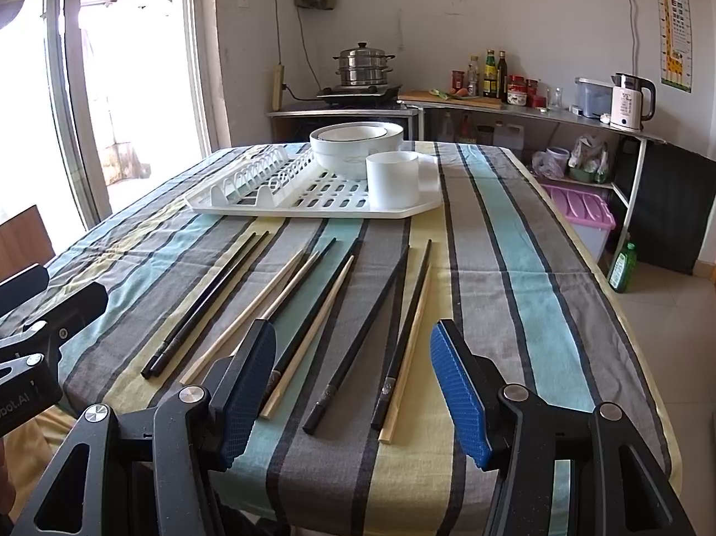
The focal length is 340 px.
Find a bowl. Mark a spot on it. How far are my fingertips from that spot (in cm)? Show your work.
Where the fingertips would meet: at (353, 336), depth ≈ 12.9 cm
Bowl: at (341, 146), depth ≈ 48.6 cm
Forward = object depth - fingertip depth = 48.6 - 12.9 = 35.7 cm
Right of the fingertips ≈ -1.3 cm
Down from the fingertips ≈ -17.6 cm
Straight-line distance = sqrt(forward^2 + right^2 + down^2) = sqrt(35.7^2 + (-1.3)^2 + (-17.6)^2) = 39.8 cm
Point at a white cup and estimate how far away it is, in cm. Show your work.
Pixel: (394, 188)
Edges: (367, 182), (418, 179)
Apparent size = sqrt((418 - 367)^2 + (182 - 179)^2) = 51 px
True size ≈ 6.4 cm
Depth = focal length * true size / apparent size = 340 * 6.4 / 51 = 42.7 cm
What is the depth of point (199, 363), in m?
0.225
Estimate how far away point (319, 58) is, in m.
1.778
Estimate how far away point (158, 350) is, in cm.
23.4
